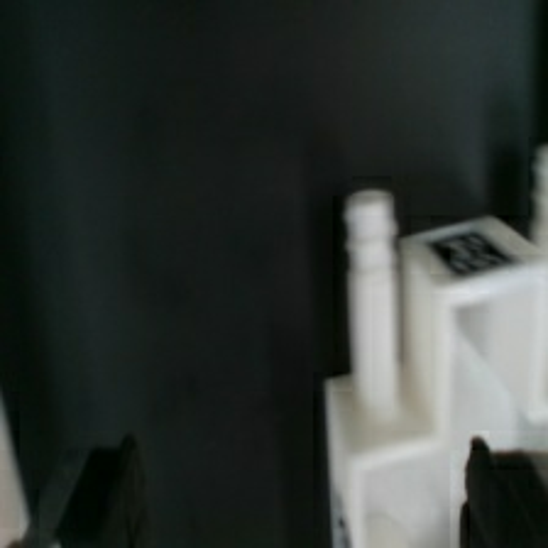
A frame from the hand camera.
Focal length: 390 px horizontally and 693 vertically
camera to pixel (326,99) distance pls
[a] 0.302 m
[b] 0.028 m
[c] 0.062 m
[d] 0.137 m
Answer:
d
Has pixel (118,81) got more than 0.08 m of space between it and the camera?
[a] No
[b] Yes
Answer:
b
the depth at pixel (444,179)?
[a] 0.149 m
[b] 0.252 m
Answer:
a
